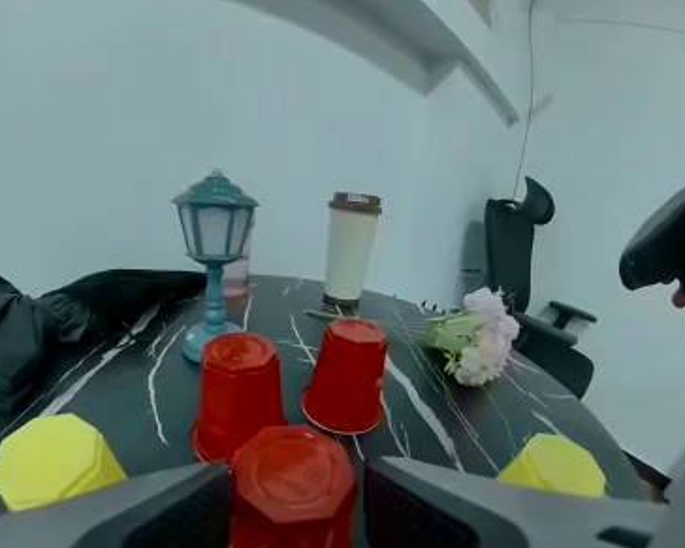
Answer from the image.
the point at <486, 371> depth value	27.4 cm
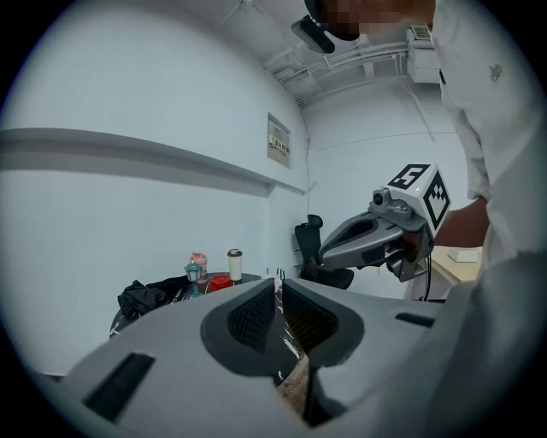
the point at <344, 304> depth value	6.2 cm
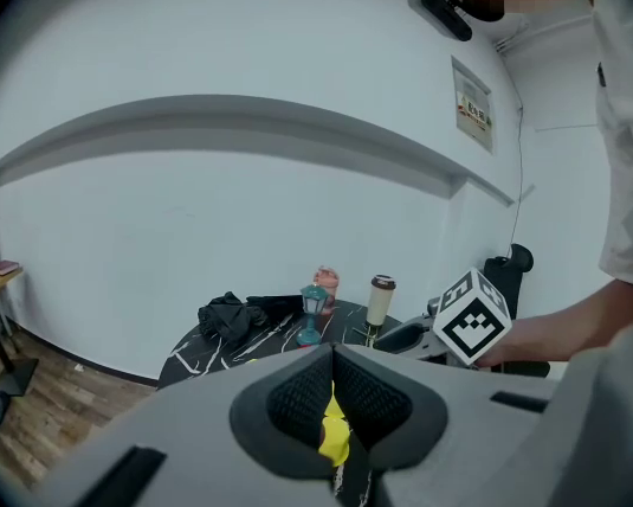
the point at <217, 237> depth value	70.1 cm
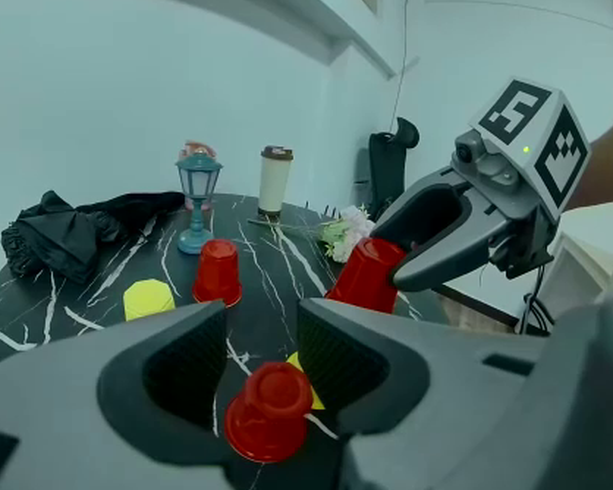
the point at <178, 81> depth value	44.7 cm
